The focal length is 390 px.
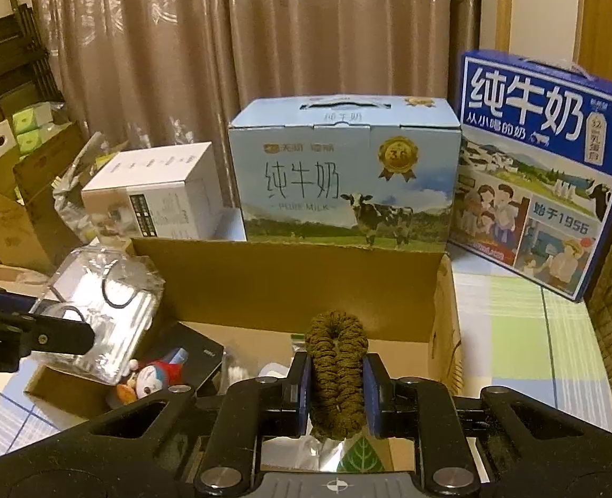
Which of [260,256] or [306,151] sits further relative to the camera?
[306,151]

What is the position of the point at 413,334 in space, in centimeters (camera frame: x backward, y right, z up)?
(-41.0, 11.5, -9.2)

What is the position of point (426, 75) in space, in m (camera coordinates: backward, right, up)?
(-1.155, 0.379, 0.566)

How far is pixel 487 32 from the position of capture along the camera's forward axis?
916mm

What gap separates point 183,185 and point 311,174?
0.557 feet

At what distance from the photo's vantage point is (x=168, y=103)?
146.1 centimetres

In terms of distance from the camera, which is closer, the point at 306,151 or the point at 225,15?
the point at 306,151

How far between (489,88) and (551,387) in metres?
0.346

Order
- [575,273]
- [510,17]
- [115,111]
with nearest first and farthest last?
1. [575,273]
2. [510,17]
3. [115,111]

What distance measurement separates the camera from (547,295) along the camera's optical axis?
1.481ft

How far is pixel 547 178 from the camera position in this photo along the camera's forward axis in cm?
39.7

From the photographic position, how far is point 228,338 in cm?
44.6

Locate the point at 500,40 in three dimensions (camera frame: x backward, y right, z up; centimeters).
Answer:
(-69.9, 41.0, 46.0)

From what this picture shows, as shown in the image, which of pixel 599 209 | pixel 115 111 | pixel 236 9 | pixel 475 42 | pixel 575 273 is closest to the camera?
pixel 599 209

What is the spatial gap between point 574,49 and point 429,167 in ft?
0.920

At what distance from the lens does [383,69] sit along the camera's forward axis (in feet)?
3.955

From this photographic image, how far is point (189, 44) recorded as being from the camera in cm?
131.9

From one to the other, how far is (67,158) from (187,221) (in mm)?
914

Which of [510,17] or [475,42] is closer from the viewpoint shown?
[510,17]

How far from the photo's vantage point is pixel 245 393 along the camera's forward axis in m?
0.086

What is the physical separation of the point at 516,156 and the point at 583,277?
17.6cm

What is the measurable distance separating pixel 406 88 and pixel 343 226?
93.2 cm

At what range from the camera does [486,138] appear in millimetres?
437
